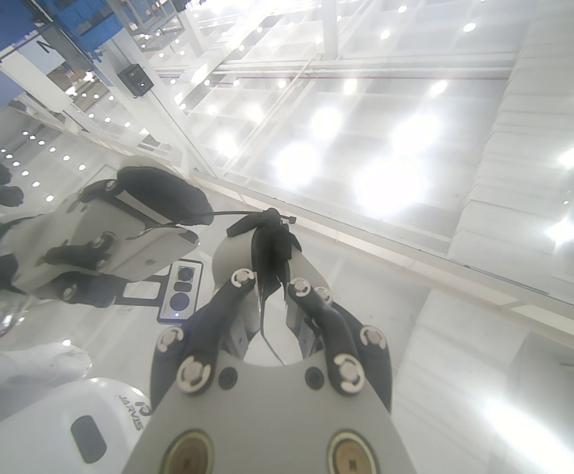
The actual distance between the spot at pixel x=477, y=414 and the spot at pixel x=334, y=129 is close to 5.64 m.
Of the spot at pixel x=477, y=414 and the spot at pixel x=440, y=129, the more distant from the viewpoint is the spot at pixel x=440, y=129.
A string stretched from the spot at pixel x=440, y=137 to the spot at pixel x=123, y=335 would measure 7.46 m.
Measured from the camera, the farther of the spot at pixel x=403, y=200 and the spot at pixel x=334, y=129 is the spot at pixel x=334, y=129.
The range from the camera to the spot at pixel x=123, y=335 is 4.01 m.
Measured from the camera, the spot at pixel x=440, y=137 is 3.97 m away.
